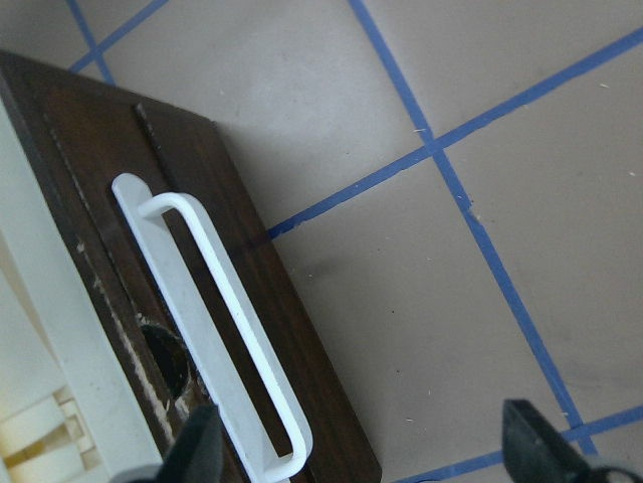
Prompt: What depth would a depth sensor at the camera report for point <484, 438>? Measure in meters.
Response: about 0.370 metres

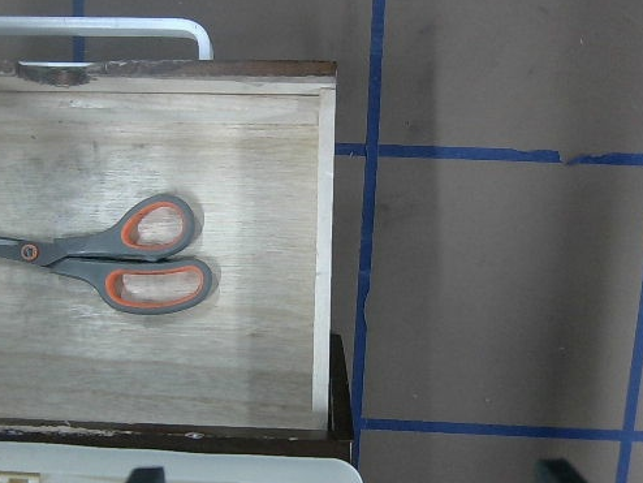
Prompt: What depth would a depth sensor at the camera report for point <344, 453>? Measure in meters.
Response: about 0.310 metres

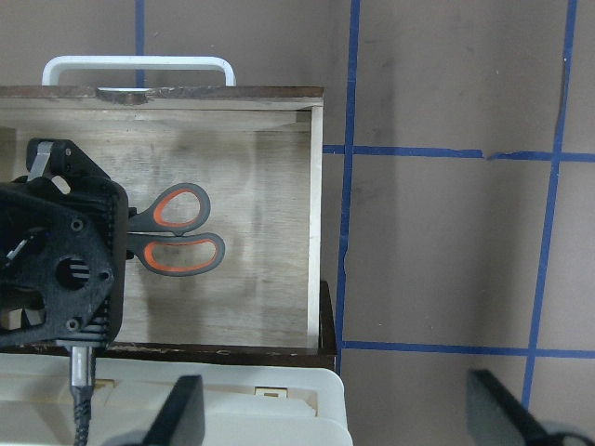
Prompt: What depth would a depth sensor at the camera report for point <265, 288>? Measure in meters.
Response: about 0.398 metres

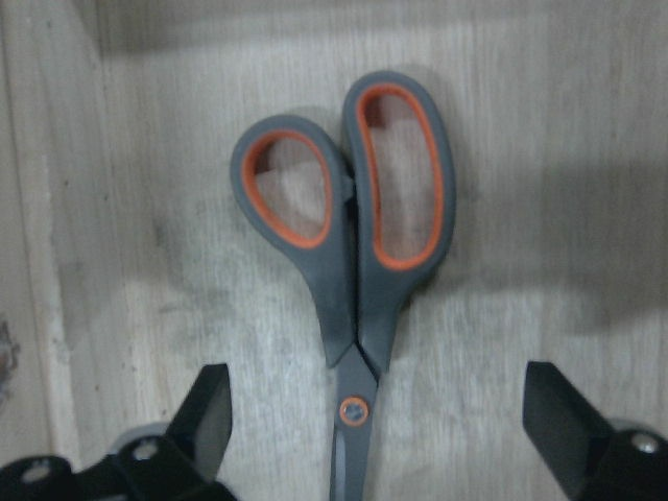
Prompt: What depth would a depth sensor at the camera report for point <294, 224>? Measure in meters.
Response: about 0.180 metres

